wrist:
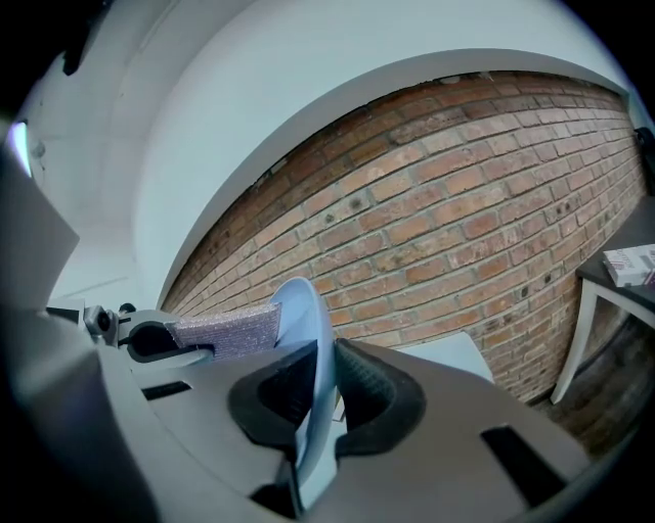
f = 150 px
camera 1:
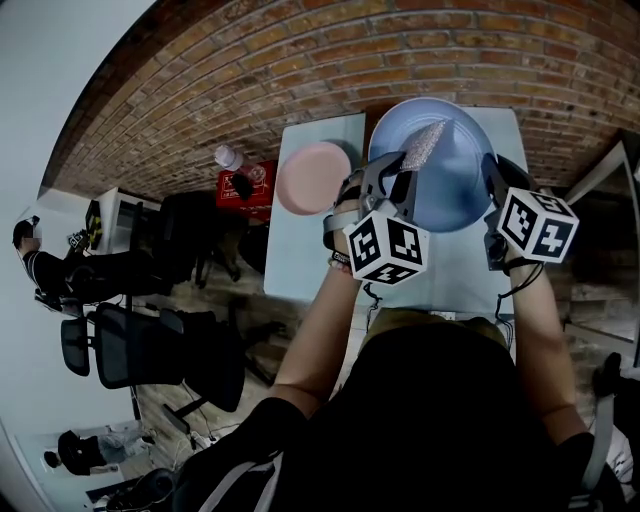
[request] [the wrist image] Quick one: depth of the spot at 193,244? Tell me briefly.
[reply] Looks like 59.9 centimetres.
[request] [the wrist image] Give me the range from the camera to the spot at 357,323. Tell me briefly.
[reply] Somewhere near 46.7 centimetres.
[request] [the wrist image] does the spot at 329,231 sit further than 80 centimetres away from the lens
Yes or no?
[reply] no
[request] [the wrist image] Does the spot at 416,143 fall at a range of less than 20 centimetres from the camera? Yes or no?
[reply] no
